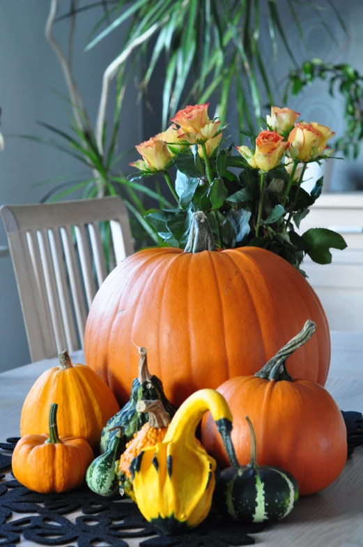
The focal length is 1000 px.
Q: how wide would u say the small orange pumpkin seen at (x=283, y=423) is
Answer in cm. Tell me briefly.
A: The small orange pumpkin seen at (x=283, y=423) measures 16.6 centimeters across.
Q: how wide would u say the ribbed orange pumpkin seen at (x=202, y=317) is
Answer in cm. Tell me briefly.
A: The ribbed orange pumpkin seen at (x=202, y=317) measures 31.3 centimeters across.
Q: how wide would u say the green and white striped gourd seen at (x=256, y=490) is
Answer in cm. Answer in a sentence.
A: The green and white striped gourd seen at (x=256, y=490) measures 8.8 centimeters across.
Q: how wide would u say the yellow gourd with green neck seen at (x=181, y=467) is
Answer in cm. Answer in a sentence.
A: The yellow gourd with green neck seen at (x=181, y=467) measures 8.3 centimeters across.
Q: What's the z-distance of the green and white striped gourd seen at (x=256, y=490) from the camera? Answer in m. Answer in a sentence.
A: In camera coordinates, the green and white striped gourd seen at (x=256, y=490) has a depth of 1.078 meters.
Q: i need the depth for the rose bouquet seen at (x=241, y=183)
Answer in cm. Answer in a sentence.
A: The depth of the rose bouquet seen at (x=241, y=183) is 143.0 centimeters.
